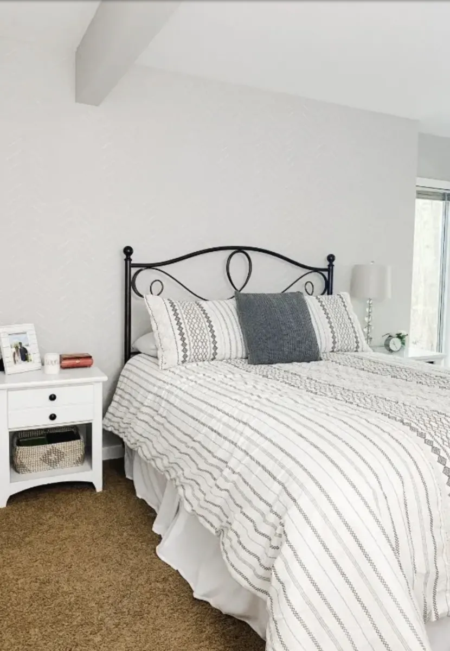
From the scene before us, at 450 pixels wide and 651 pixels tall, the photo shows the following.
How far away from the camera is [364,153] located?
157 inches

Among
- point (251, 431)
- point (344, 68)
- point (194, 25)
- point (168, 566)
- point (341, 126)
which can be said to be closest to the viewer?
point (251, 431)

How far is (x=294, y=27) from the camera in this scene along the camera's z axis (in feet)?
8.52

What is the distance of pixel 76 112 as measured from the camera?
10.1ft

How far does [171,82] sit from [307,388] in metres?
2.06

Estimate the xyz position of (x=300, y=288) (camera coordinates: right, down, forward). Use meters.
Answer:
(0.52, -0.26, 3.85)

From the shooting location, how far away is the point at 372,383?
2461 mm

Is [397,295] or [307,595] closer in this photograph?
[307,595]

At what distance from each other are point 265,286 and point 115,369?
1137 mm

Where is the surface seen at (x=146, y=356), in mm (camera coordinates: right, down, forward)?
(-438, 173, 3100)

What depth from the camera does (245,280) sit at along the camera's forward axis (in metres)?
3.63

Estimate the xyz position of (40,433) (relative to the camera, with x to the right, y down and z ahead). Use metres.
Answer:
(-1.00, 0.59, 3.03)

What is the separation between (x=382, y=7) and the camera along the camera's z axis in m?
2.35

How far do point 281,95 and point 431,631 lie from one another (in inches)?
124

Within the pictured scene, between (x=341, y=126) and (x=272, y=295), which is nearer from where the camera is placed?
(x=272, y=295)

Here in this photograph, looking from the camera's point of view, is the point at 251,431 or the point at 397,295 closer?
the point at 251,431

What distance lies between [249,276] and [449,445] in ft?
7.04

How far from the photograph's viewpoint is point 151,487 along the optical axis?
2.72 m

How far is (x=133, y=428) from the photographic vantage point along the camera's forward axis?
2709mm

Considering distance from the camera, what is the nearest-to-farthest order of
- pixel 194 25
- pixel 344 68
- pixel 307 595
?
pixel 307 595 → pixel 194 25 → pixel 344 68

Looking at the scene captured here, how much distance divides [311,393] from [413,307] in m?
2.89

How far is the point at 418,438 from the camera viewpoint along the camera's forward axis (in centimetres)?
167

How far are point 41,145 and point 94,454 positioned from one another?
166 cm
